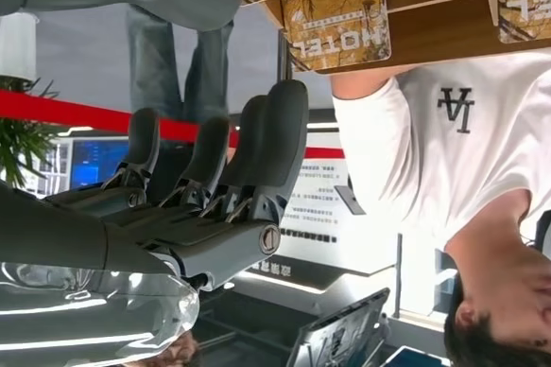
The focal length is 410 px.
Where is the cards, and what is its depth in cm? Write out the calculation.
Position in the image: (337, 19)
Edge pixels: (286, 31), (388, 14)
Size in the image = sqrt((388 - 286)^2 + (31 - 14)^2) = 103 px
Real size ≈ 5.1 cm
Depth = focal length * real size / size in the image = 410 * 5.1 / 103 = 20.3 cm
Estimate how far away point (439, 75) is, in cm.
68.5
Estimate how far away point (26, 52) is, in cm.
244.7
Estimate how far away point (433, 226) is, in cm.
73.8
